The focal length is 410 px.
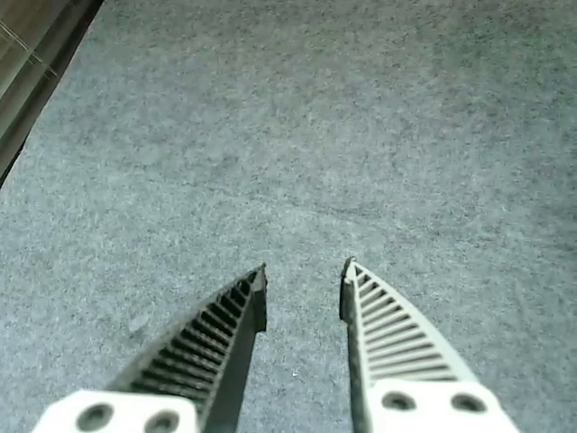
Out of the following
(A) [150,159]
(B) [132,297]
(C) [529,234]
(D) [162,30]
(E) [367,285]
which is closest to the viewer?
(E) [367,285]

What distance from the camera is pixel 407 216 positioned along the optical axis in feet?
0.970

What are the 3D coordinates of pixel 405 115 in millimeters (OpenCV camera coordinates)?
(96, -80, 331)

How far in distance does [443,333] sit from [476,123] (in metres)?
0.161

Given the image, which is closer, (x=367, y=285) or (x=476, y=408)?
(x=476, y=408)

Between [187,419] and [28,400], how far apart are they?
31.9 centimetres

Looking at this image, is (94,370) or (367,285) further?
(94,370)

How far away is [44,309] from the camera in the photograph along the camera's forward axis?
34.3 cm

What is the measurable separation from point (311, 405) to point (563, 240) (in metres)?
0.194

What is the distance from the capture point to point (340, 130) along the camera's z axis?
0.342m

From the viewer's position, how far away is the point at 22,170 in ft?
1.397

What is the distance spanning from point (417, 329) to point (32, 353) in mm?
341

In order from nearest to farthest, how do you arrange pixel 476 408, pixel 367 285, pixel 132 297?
pixel 476 408 < pixel 367 285 < pixel 132 297

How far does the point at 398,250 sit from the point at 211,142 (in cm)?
19.4

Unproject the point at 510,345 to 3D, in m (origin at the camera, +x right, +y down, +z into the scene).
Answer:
(0.135, 0.079, 0.247)

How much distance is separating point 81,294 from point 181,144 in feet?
0.512

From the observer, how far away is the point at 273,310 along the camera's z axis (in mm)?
294

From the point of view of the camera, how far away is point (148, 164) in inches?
15.08

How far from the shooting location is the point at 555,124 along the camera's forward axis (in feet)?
0.969

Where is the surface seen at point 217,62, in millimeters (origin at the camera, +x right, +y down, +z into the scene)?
(-70, -155, 416)

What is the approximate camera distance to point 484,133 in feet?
1.007

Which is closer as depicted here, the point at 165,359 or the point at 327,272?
the point at 165,359

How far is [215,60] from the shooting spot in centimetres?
41.8
